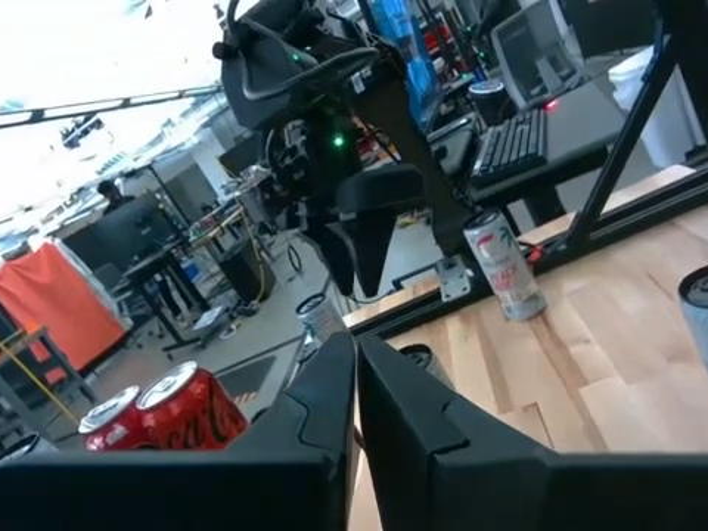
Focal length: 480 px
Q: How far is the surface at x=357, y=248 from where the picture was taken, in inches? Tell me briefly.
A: Its depth is about 15.7 inches.
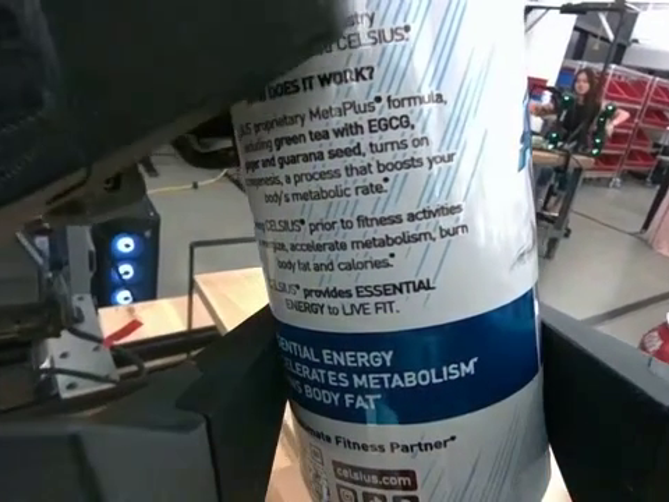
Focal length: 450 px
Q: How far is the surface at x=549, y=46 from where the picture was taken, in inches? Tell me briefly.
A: Its depth is about 155.6 inches.
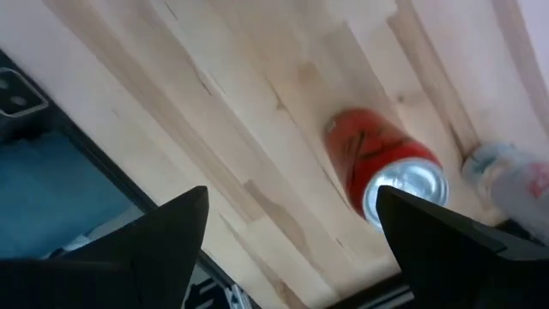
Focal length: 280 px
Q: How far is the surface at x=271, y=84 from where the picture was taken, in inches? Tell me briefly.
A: Its depth is about 10.6 inches.
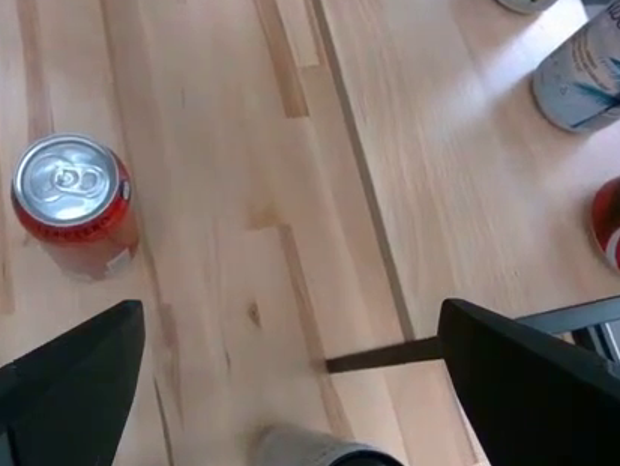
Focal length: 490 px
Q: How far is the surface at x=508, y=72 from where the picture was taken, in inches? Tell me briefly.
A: Its depth is about 12.8 inches.
